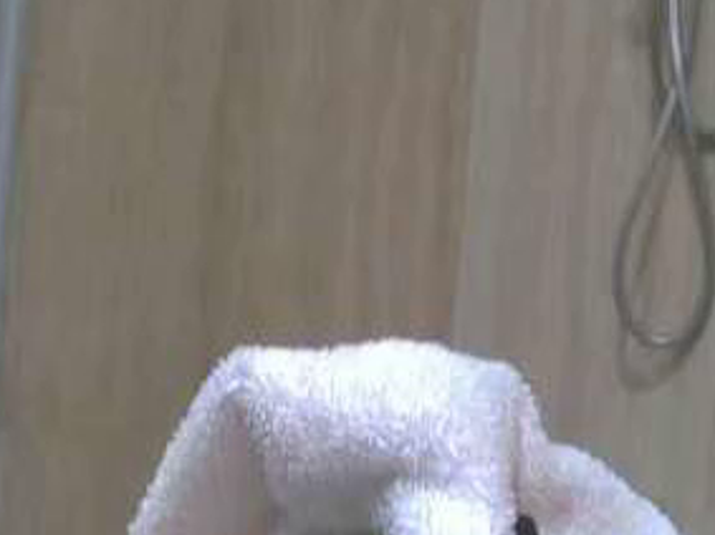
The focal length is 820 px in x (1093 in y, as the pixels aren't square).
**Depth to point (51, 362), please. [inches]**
38.1 inches

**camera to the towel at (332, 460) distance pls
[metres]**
0.192 metres

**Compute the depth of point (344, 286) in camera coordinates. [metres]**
1.176 metres

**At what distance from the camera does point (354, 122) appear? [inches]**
46.5 inches

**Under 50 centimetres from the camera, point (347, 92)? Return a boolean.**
false

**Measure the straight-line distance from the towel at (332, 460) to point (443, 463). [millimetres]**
27 millimetres

